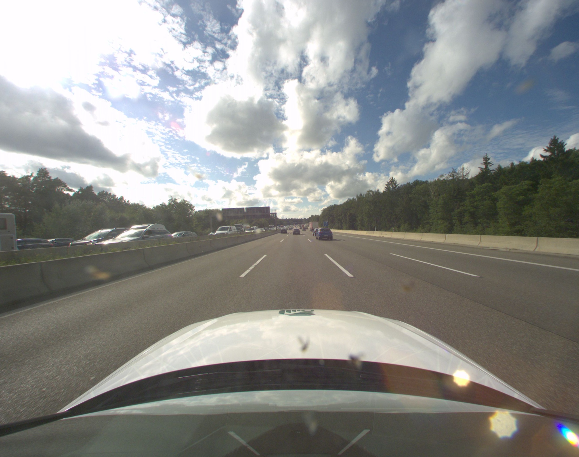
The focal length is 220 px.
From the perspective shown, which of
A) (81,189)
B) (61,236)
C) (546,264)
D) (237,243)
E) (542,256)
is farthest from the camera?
(81,189)

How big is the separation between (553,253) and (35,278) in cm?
1943

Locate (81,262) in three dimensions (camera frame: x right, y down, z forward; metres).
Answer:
(-6.17, 1.00, 6.30)

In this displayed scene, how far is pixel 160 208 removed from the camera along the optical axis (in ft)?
199

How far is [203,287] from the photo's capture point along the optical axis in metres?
5.74

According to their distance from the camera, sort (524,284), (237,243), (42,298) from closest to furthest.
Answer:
(42,298)
(524,284)
(237,243)

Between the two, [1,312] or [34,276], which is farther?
[34,276]

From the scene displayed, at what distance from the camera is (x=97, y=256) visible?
6810 millimetres

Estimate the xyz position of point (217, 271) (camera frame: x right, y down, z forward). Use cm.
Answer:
(-277, 160, 786)

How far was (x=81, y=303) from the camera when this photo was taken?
15.1 feet

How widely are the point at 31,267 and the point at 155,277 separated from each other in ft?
8.86

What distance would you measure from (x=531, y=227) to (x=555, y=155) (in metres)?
27.5

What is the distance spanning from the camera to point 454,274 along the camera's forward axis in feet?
22.1

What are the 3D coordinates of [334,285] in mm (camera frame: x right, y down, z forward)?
(1075, 1513, 5665)

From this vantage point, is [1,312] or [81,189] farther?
[81,189]

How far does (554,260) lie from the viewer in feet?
29.8

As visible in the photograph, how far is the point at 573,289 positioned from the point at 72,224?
52213 mm

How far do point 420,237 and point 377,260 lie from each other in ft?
52.1

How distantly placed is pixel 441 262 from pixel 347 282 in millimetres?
5616

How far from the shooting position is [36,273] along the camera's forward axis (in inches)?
204

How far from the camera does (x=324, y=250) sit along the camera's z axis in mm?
14497

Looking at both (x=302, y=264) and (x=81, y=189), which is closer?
(x=302, y=264)

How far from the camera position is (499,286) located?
5.40 metres
